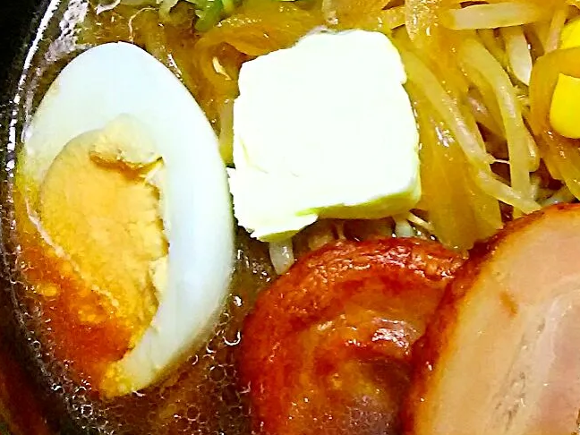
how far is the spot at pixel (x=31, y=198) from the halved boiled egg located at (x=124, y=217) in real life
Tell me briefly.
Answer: Somewhere around 2.1 centimetres.
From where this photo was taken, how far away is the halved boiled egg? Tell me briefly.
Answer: Approximately 23.1 centimetres.
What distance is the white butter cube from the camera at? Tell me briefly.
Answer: 23.0 centimetres.
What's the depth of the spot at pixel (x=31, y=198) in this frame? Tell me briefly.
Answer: That's 24.3 centimetres.
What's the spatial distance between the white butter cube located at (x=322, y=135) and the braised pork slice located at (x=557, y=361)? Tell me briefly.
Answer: My estimate is 4.9 centimetres.
